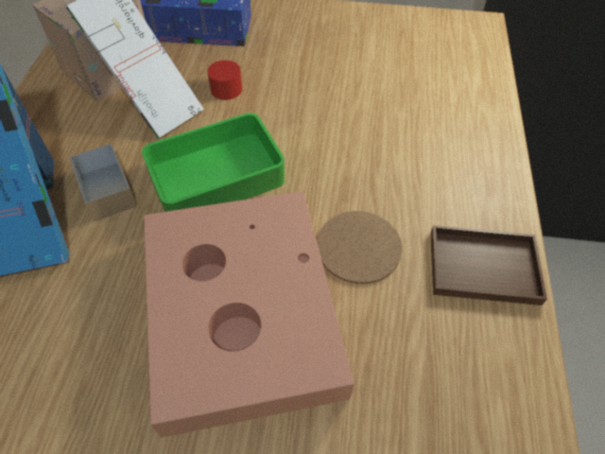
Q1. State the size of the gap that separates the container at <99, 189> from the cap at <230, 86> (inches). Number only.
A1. 6

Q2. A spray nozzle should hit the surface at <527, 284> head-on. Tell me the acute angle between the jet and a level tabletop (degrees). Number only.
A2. 90

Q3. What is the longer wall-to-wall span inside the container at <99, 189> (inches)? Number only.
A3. 3

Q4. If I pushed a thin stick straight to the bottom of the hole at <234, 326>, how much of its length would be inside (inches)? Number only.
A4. 1

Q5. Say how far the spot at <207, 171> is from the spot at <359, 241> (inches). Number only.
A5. 7

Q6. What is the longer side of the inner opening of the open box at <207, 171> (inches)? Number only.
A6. 5

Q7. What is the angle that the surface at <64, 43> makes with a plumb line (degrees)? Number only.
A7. 0

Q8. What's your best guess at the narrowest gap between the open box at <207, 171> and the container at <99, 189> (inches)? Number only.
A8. 1

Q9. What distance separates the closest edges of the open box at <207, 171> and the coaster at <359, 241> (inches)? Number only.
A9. 3

